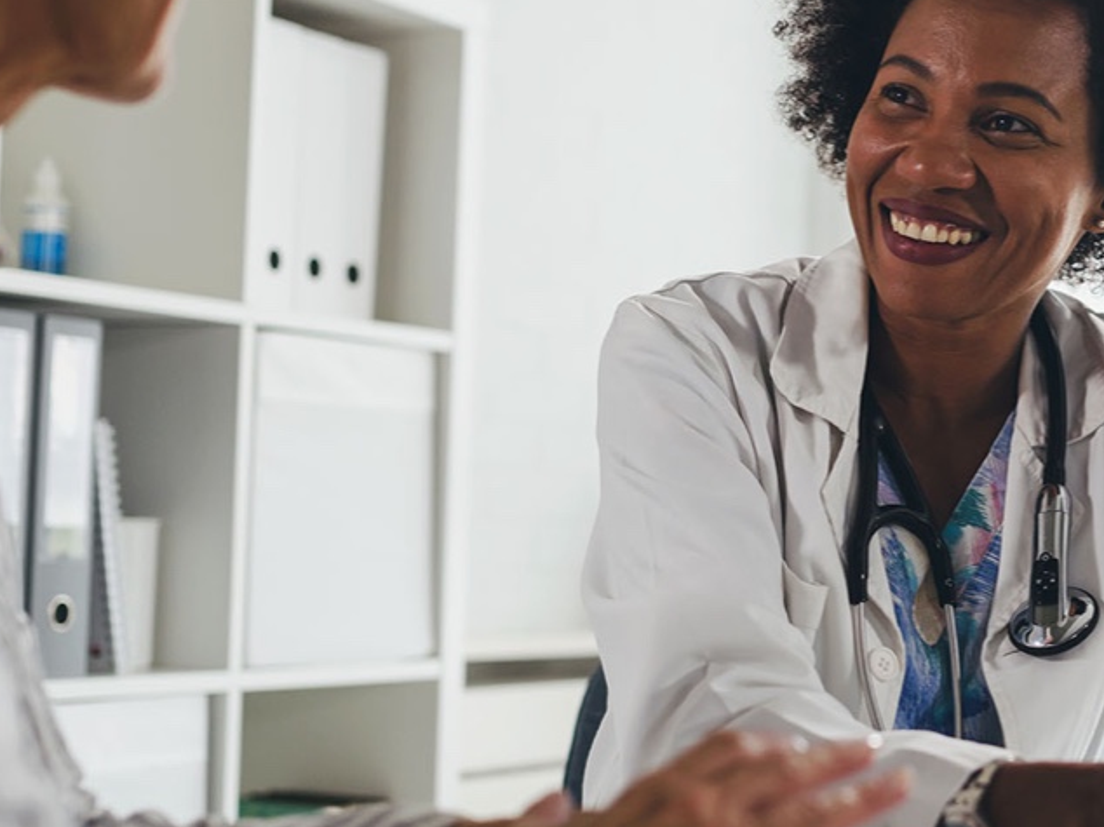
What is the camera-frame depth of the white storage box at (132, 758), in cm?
235.9
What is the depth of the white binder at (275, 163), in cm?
259.4
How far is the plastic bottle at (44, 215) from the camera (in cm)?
241.2
